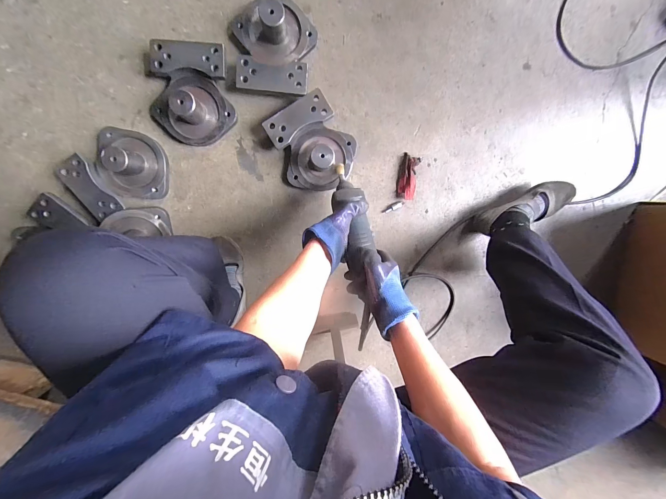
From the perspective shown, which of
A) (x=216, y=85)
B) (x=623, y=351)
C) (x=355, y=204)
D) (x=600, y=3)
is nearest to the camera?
(x=623, y=351)

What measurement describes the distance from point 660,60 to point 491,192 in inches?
18.25

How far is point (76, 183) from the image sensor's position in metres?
0.579

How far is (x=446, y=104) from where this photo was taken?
0.658 m

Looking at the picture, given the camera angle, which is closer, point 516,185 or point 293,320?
point 293,320

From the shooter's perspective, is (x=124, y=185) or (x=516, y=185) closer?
(x=124, y=185)

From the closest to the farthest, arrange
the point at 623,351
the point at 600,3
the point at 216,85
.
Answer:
the point at 623,351
the point at 216,85
the point at 600,3

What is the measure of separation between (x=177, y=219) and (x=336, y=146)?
39.9cm

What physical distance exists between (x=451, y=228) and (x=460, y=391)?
44.1 centimetres

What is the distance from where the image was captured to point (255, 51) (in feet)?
1.932

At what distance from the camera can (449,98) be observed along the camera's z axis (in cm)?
65.7

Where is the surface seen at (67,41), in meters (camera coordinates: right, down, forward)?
(-0.542, -0.426, 0.577)

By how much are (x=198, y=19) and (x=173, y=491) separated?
788 millimetres

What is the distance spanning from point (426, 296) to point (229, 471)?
0.640 metres

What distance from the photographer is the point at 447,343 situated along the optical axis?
722mm

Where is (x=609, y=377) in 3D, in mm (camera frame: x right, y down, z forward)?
(321, 149, 330)

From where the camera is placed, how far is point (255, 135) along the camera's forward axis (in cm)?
63.6

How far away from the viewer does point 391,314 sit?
1.264ft

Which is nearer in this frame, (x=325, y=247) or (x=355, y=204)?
(x=325, y=247)

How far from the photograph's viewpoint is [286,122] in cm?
59.8

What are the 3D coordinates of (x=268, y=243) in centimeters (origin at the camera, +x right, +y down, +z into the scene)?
(-15.4, -1.4, 67.3)

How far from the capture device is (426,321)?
2.325 feet

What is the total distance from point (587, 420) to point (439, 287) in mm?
395
